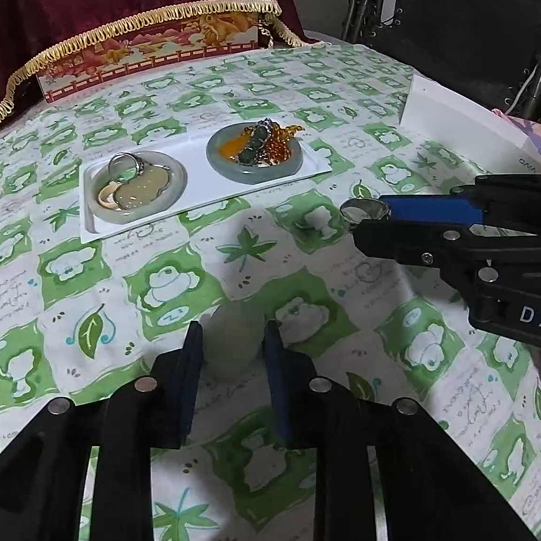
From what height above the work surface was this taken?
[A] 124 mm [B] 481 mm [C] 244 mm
A

